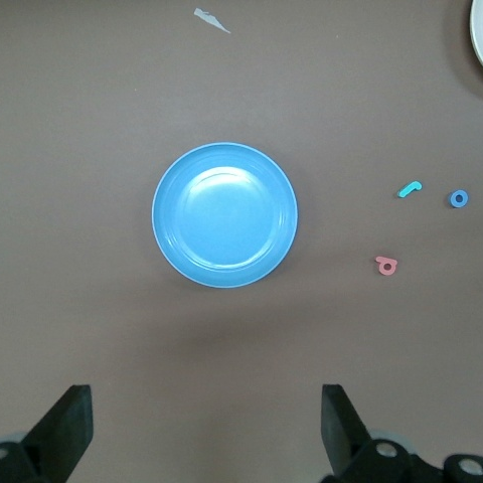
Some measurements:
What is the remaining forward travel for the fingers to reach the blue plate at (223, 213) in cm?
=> 39.0
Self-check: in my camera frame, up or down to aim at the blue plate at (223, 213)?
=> up
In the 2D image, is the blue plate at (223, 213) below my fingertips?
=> no
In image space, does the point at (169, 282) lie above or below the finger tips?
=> above
